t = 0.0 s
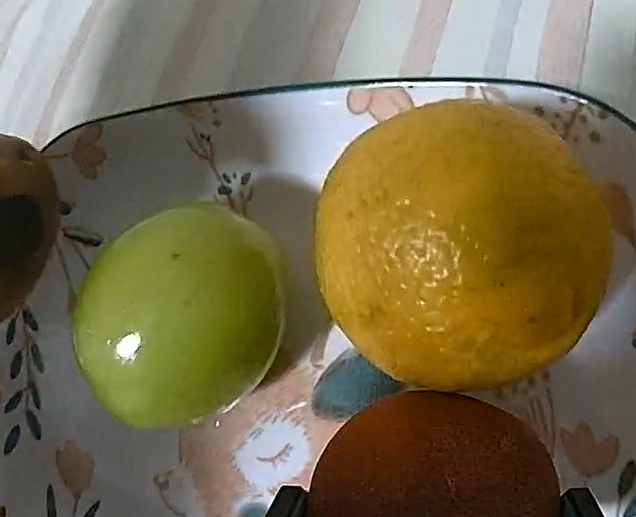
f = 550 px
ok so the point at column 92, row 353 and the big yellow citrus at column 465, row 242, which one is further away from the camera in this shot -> the point at column 92, row 353
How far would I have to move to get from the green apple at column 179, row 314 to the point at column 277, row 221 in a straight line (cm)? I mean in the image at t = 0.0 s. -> about 5.6 cm
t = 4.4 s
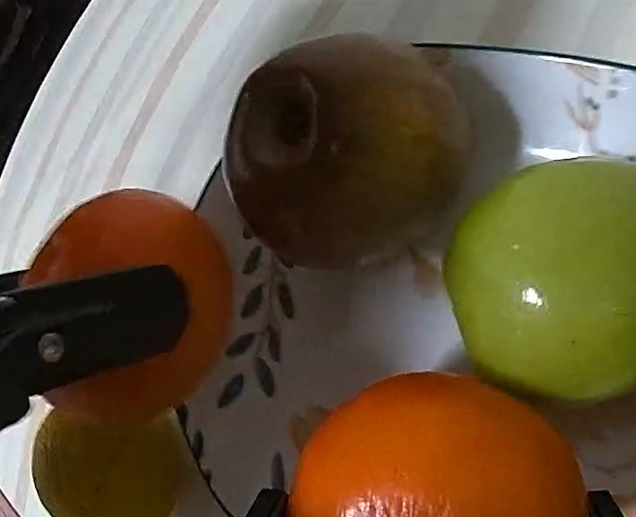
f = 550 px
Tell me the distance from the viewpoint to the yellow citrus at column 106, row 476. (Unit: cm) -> about 16.3 cm
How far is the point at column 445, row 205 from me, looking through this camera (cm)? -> about 13.9 cm
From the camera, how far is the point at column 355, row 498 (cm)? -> about 9.1 cm
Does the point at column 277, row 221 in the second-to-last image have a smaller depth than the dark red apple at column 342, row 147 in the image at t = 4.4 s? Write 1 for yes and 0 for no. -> 0
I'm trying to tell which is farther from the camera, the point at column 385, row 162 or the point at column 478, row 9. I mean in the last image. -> the point at column 478, row 9
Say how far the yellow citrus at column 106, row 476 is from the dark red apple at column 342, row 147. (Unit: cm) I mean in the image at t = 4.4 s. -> about 12.6 cm
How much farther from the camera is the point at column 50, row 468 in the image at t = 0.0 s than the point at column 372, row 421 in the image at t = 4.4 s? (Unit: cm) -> 9.2 cm
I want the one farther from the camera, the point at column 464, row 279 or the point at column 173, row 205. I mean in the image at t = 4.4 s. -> the point at column 173, row 205
